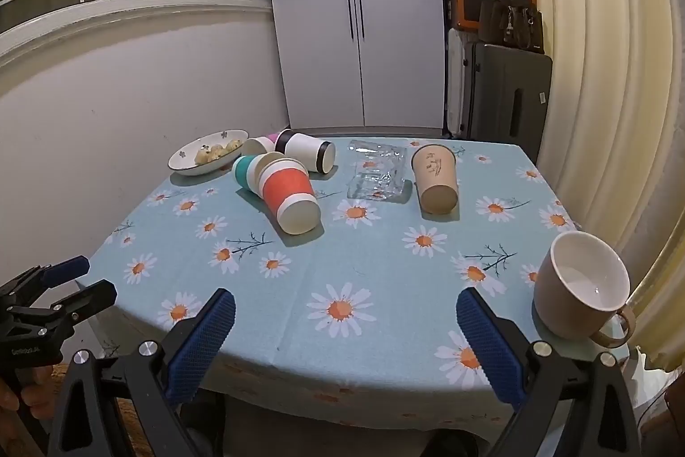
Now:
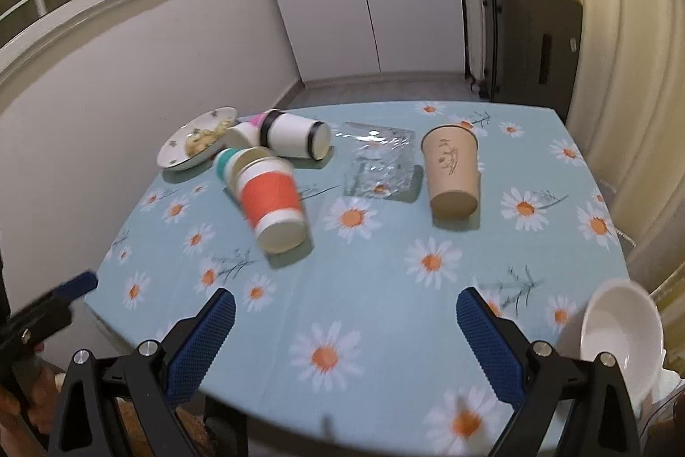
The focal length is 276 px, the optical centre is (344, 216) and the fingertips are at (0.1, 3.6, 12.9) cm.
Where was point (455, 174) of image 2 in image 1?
[439, 175]
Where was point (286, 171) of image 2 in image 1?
[303, 171]
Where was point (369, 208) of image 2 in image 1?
[370, 206]
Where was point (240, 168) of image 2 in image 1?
[262, 166]
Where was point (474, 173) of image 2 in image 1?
[454, 177]
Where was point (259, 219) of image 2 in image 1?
[281, 202]
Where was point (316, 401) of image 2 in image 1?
[333, 346]
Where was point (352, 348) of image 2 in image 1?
[363, 301]
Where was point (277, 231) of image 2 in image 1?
[297, 211]
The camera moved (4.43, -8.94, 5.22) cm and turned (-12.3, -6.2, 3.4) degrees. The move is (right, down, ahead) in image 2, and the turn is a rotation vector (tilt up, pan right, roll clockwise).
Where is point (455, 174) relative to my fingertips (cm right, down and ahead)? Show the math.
Match in image 1: (439, 175)
Lens distortion: small
With the camera's turn undone = (439, 175) rotated by (12.3, 6.2, -3.4) degrees = (476, 101)
Shift in y = 101 − 174 = -73 px
Pixels from centre = 101 − 216 = -115 px
Depth = (focal length × move down − pixels from centre × move ahead) ÷ shift = (276 × (-8.94) − (-115) × 5.22) ÷ (-73) = (-2467.44 − (-600.3)) ÷ (-73) = -1867.14 ÷ (-73) = 25.6 cm
Right of the camera ≈ 11.1 cm
Down from the camera ≈ -4.2 cm
Offset = (right, down, depth) − fingertips = (11.1, -4.2, 25.6) − (0.1, 3.6, 12.9) = (11.0, -7.8, 12.7) cm
Between the fingers? no
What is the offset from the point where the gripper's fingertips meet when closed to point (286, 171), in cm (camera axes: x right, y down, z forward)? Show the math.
Match in image 1: (303, 171)
Lens distortion: small
With the camera's turn undone = (303, 171) rotated by (12.3, 6.2, -3.4) degrees = (327, 110)
Shift in y = 110 − 171 = -61 px
Pixels from centre = 110 − 216 = -106 px
Depth = (focal length × move down − pixels from centre × move ahead) ÷ shift = (276 × (-8.94) − (-106) × 5.22) ÷ (-61) = (-2467.44 − (-553.32)) ÷ (-61) = -1914.12 ÷ (-61) = 31.4 cm
Right of the camera ≈ -6.7 cm
Down from the camera ≈ -5.3 cm
Offset = (right, down, depth) − fingertips = (-6.7, -5.3, 31.4) − (0.1, 3.6, 12.9) = (-6.8, -8.9, 18.5) cm
Between the fingers? no
